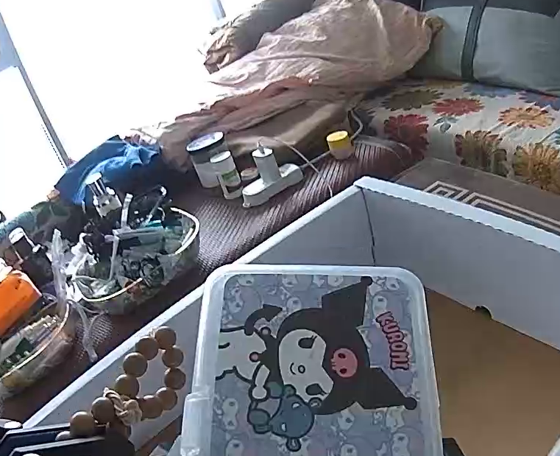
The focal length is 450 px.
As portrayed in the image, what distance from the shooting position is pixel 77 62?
263.2cm

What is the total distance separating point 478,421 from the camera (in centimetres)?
29.2

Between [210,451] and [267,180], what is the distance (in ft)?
2.68

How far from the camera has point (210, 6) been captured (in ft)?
10.14

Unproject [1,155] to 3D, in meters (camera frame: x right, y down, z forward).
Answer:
(-1.736, -0.547, 2.451)

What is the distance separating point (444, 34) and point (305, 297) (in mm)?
1392

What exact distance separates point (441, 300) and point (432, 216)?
0.09 metres

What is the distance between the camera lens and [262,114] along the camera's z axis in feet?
3.66

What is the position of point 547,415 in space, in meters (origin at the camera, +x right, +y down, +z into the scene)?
(0.202, 0.132, 0.274)

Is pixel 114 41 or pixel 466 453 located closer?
pixel 466 453

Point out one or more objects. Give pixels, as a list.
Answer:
- clear plastic floss-pick case [317,436]
- bracelet [144,377]

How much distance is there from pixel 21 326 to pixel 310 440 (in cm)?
75.3

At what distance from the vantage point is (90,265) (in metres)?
0.79

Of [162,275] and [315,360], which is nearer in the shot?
[315,360]

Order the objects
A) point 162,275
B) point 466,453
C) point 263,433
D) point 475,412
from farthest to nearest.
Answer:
point 162,275
point 475,412
point 466,453
point 263,433

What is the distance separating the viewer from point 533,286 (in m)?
0.32

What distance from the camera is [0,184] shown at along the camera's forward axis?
2.47 m

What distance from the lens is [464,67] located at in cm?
121.5
